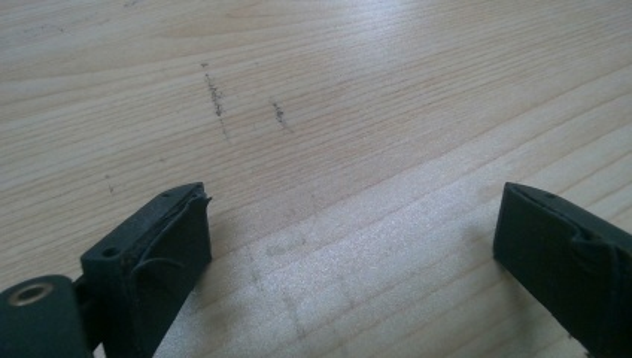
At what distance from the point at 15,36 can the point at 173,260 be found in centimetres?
15.3

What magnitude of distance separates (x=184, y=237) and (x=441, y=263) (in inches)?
2.93

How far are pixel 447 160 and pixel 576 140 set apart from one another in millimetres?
50

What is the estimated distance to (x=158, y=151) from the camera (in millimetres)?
118

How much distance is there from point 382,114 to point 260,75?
53 mm

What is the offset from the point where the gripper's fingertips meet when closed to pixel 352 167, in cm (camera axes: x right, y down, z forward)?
(0.3, -1.2, 0.1)

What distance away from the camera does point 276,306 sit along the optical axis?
0.09m

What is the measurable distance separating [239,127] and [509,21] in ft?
0.43

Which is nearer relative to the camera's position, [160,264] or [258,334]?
[160,264]

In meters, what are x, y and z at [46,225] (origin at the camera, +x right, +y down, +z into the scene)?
(-0.089, 0.015, 0.106)

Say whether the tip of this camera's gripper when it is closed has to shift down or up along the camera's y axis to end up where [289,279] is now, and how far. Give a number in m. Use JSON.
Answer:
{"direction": "down", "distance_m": 0.023}

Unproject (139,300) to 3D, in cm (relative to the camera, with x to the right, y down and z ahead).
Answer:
(-3.3, 2.3, 6.0)

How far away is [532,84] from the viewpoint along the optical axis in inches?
5.16

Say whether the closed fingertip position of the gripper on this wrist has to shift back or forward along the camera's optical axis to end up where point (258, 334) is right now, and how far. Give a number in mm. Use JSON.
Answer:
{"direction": "back", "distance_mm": 23}

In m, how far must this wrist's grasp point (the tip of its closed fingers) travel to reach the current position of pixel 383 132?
0.03

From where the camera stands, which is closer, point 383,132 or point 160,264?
point 160,264

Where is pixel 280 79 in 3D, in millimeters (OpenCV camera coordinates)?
(-15, -41, 133)

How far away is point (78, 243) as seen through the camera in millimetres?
103

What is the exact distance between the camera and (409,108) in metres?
0.13

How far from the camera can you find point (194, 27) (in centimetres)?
14.7

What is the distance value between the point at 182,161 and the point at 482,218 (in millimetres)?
105

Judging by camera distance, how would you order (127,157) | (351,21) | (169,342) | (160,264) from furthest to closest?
(351,21) > (127,157) > (169,342) > (160,264)

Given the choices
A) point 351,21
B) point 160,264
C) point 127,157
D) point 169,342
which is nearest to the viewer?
point 160,264

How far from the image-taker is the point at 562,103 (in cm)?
12.7

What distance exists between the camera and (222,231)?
10.5cm

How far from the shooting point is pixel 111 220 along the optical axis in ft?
0.35

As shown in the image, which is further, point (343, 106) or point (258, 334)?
point (343, 106)
